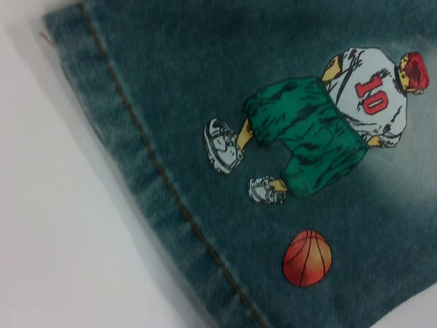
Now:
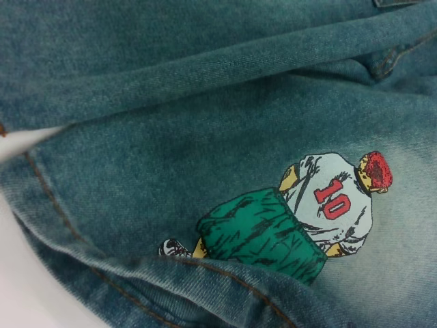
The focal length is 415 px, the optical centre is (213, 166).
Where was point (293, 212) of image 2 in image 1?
[335, 102]
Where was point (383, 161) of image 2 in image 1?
[422, 63]
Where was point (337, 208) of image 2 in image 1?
[376, 104]
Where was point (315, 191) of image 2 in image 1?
[356, 85]
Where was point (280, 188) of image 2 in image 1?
[323, 78]
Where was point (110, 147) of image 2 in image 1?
[161, 13]
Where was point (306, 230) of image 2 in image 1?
[348, 120]
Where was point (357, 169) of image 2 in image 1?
[397, 67]
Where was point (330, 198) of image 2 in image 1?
[370, 94]
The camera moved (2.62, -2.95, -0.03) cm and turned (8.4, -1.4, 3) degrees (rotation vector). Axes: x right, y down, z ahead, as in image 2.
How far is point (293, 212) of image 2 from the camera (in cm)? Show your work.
In image 1: (335, 102)
Lens distortion: small
Corrected for the turn = (335, 102) rotated by (-8.4, 1.4, -3) degrees = (343, 157)
Parallax in y = 157 − 212 = -55 px
Pixels from centre = 157 − 166 = -9 px
Depth = (focal length × move down − pixels from centre × move ahead) / parallax = (415 × (-2.95) − (-9) × (-0.03)) / (-55) = (-1224.25 − 0.27) / (-55) = -1224.52 / (-55) = 22.3 cm
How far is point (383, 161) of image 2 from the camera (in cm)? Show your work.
In image 1: (422, 63)
Lens distortion: small
Corrected for the turn = (422, 63) rotated by (-8.4, 1.4, -3) degrees = (425, 114)
Parallax in y = 114 − 161 = -47 px
Pixels from centre = 114 − 166 = -52 px
Depth = (focal length × move down − pixels from centre × move ahead) / parallax = (415 × (-2.95) − (-52) × (-0.03)) / (-47) = (-1224.25 − 1.56) / (-47) = -1225.81 / (-47) = 26.1 cm
